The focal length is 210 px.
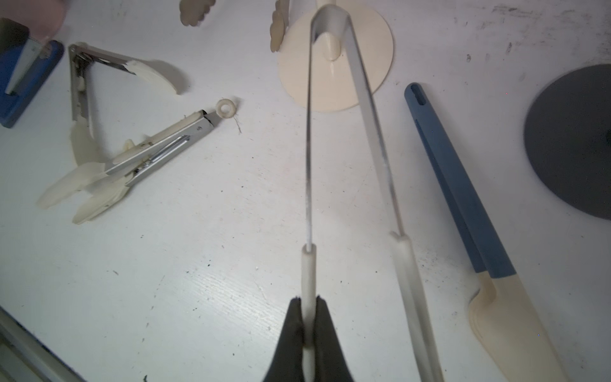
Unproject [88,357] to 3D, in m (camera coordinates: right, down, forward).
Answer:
(-0.267, 0.191, 0.261)

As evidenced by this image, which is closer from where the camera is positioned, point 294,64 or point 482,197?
point 482,197

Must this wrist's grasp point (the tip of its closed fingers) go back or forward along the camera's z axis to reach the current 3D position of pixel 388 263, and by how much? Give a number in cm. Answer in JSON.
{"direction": "forward", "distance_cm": 12.1}

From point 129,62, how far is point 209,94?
116 millimetres

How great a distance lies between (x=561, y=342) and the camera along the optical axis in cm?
18.2

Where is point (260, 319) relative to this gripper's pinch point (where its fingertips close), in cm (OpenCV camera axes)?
(-5.1, 7.9, 13.5)

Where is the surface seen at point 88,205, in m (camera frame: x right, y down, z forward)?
(-0.294, 0.019, 0.287)

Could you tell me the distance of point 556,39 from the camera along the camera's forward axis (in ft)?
0.730

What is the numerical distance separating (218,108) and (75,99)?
23.2 cm

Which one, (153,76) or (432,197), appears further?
(153,76)

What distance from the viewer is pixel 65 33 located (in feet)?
1.211

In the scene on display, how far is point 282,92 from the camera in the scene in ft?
0.889

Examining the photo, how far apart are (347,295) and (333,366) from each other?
169 mm

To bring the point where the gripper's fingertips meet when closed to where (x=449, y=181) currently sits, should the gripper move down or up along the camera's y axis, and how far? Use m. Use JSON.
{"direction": "up", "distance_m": 0.058}

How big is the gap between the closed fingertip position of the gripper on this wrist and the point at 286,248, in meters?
0.145

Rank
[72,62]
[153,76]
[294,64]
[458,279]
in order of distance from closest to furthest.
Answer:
1. [458,279]
2. [294,64]
3. [153,76]
4. [72,62]

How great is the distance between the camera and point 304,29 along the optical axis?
0.275 m

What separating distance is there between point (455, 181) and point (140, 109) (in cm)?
40.6

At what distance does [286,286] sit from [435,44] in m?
0.304

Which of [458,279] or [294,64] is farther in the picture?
[294,64]

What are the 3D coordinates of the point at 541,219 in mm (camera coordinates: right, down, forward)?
(217, 26, 199)

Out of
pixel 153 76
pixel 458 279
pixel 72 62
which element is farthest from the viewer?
pixel 72 62

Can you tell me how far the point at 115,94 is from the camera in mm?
323

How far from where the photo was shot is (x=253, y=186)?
10.11 inches

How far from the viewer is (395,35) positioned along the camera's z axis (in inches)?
10.05

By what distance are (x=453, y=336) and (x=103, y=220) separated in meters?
0.430

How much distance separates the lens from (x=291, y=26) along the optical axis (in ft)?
0.921
